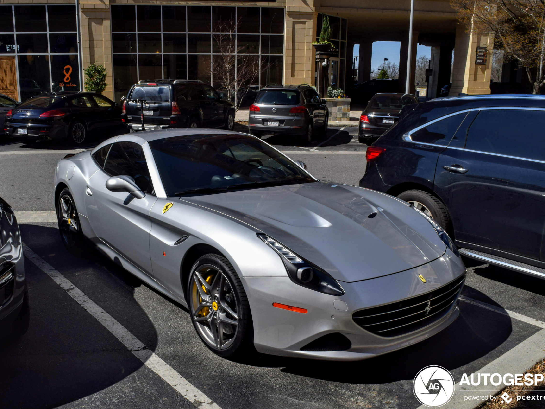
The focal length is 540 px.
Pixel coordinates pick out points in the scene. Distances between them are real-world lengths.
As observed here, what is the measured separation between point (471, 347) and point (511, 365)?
0.41 meters

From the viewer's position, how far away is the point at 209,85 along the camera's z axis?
17492 mm

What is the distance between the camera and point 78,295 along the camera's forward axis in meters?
4.72

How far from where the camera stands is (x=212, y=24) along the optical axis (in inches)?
1055

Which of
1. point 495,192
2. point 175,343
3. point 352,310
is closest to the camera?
point 352,310

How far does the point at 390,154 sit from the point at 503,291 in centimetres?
184

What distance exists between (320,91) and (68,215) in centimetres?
2168

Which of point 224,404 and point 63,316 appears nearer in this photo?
point 224,404

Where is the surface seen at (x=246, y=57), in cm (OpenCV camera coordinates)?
(-130, -741, 2712)

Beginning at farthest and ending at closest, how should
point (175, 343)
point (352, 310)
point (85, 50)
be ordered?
1. point (85, 50)
2. point (175, 343)
3. point (352, 310)

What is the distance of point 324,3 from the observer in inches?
1117

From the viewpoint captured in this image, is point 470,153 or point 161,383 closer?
point 161,383

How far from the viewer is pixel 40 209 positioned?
311 inches

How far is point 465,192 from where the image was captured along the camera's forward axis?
5.10m

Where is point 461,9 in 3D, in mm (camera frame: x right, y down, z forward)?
(8424, -8658, 24052)

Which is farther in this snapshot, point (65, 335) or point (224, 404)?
point (65, 335)

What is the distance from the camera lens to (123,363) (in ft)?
11.7

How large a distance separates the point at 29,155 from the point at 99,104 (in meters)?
3.42

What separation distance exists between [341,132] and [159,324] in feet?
55.5

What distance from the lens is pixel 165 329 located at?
13.4 feet

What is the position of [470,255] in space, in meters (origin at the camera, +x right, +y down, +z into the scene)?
(1.82, 0.47, 4.98)

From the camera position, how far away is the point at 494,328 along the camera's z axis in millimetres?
4184

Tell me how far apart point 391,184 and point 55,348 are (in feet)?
12.2
